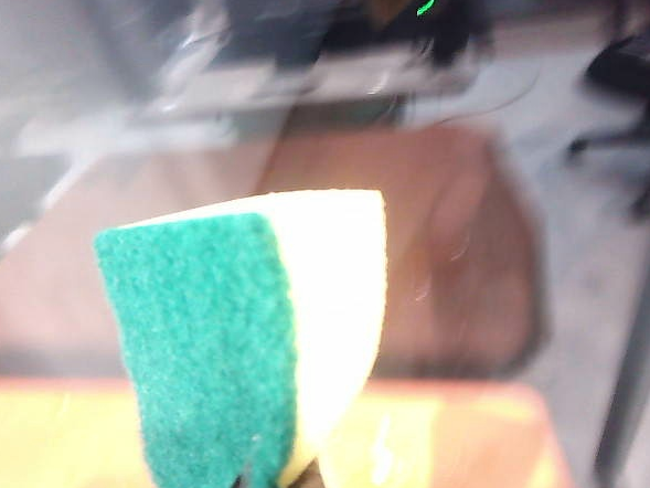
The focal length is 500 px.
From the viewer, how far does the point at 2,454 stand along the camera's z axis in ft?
1.580

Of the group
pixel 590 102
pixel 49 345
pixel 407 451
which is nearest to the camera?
pixel 407 451

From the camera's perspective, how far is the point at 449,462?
0.393 m

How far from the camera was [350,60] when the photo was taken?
99.4 cm

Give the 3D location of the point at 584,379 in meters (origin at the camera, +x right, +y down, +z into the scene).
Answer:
(0.621, 0.324, 1.198)

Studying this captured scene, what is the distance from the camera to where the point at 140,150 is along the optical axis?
3.122 feet

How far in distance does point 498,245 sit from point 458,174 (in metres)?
0.155

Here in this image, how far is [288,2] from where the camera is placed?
98.8 centimetres

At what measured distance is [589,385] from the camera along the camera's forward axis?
1.179 m

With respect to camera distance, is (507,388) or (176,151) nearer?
(507,388)

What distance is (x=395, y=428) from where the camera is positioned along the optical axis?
422mm

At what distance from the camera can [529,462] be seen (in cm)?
38.0

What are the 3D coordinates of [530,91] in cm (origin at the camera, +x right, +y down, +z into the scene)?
(96.1, -71.6, 234.2)

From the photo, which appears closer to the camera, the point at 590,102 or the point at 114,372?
the point at 114,372

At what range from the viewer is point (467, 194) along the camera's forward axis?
0.656 metres

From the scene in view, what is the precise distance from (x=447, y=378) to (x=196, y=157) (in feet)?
1.987

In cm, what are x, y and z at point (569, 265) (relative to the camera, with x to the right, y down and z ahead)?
(72.1, 6.3, 147.0)

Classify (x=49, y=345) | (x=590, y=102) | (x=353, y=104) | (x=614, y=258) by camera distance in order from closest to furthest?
(x=49, y=345) → (x=353, y=104) → (x=614, y=258) → (x=590, y=102)

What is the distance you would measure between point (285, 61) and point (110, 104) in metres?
0.355

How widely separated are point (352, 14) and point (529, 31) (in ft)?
7.690

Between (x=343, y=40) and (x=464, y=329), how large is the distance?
73.5cm

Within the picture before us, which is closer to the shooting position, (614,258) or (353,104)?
(353,104)

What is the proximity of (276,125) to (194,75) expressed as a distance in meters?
0.292
